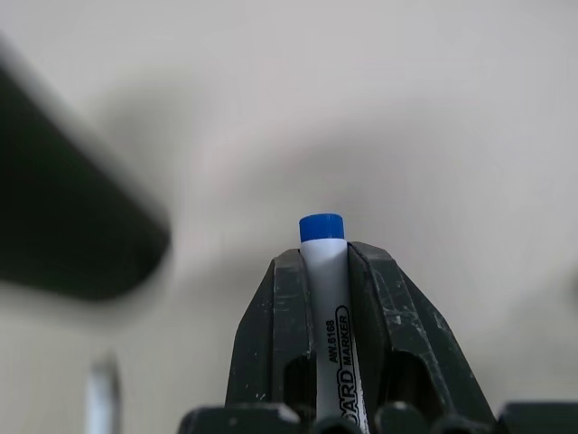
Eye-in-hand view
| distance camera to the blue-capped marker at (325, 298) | 9 centimetres |
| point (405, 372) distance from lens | 6 centimetres |
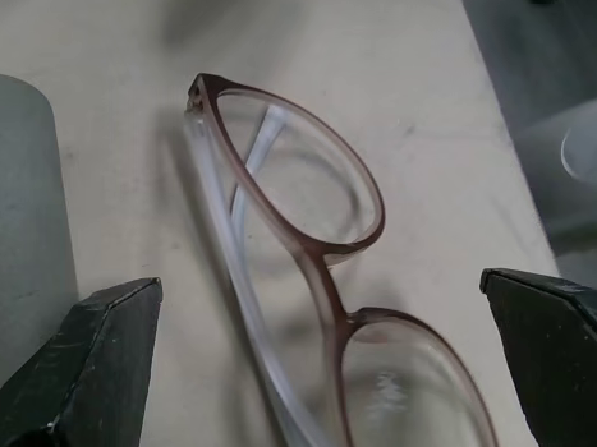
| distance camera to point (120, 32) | 15 centimetres |
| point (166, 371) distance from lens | 11 centimetres |
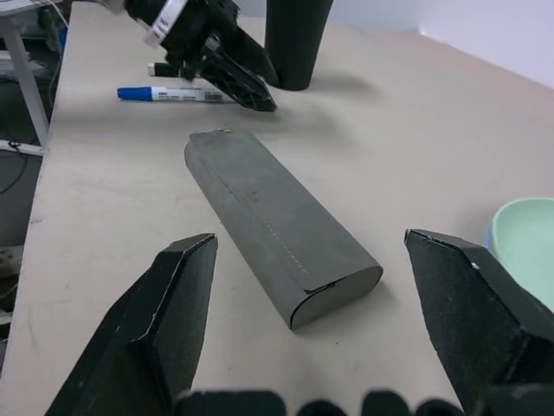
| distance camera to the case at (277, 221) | 18 centimetres |
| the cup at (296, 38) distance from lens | 35 centimetres |
